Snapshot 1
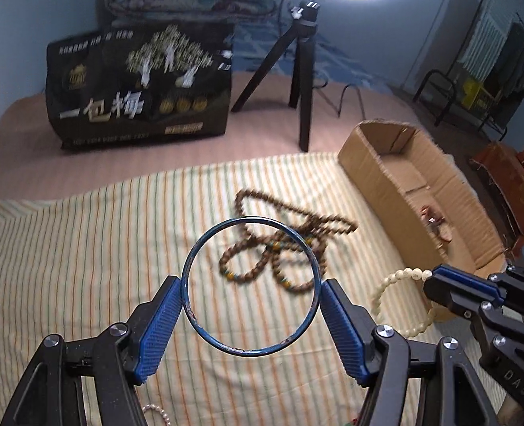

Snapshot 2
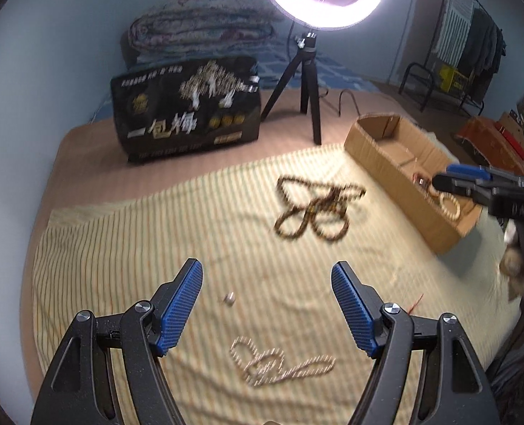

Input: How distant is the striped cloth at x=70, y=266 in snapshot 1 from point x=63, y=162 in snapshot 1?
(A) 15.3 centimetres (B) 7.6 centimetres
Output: A
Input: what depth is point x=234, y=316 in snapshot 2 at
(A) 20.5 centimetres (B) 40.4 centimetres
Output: A
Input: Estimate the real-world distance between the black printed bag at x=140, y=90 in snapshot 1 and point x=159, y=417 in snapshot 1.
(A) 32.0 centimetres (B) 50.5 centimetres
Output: A
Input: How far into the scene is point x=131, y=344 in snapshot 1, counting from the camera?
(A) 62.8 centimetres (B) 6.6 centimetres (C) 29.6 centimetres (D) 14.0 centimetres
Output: B
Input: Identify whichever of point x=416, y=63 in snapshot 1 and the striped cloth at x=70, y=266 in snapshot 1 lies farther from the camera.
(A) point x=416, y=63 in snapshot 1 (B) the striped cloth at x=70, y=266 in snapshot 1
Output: A
